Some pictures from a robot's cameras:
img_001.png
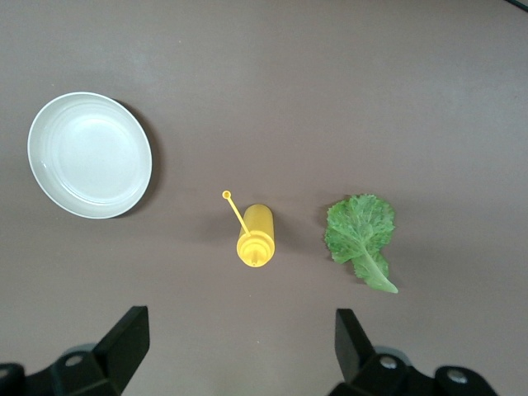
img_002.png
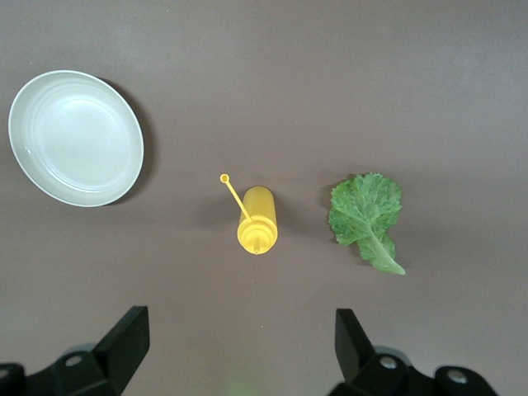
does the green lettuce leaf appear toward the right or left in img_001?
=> right
